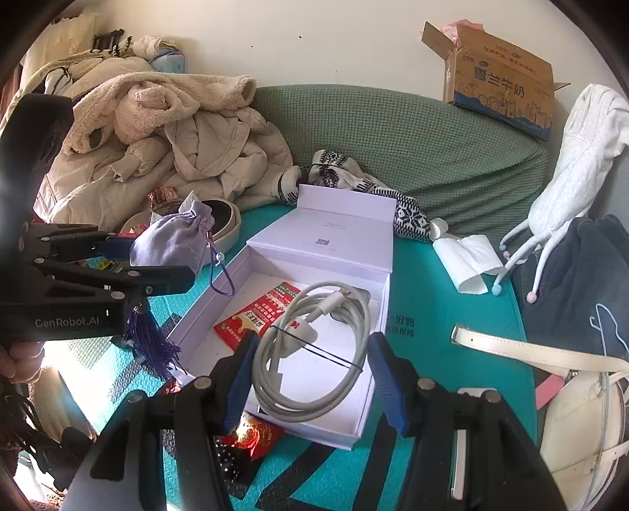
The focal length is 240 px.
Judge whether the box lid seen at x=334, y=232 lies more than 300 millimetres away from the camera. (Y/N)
Y

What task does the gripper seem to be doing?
It seems to be picking up a coiled white cable from an open box, or placing it there.

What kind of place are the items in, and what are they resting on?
It is a cluttered indoor spot, with items on a teal surface in front of a green textured cushion or backrest.

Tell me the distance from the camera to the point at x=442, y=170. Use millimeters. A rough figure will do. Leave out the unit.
490

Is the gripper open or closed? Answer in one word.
Open

